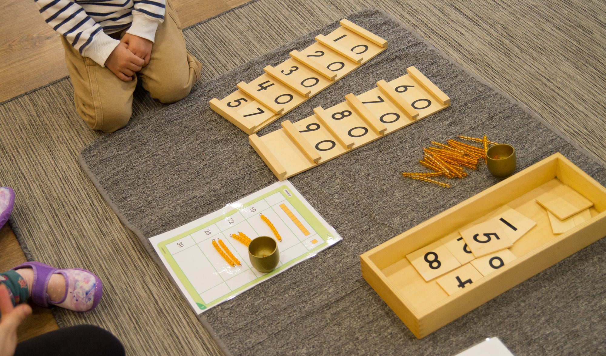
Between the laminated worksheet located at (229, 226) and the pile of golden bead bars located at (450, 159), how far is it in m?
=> Going straight from the pile of golden bead bars located at (450, 159) to the laminated worksheet located at (229, 226) covers 0.44 metres.
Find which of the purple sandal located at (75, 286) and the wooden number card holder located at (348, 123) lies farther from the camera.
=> Of the pair the purple sandal located at (75, 286) and the wooden number card holder located at (348, 123), the one farther out is the wooden number card holder.
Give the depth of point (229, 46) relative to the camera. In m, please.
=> The range from the camera to point (229, 46) is 1.95 metres.
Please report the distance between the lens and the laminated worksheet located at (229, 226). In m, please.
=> Measured from the camera, the laminated worksheet located at (229, 226) is 1.54 metres away.
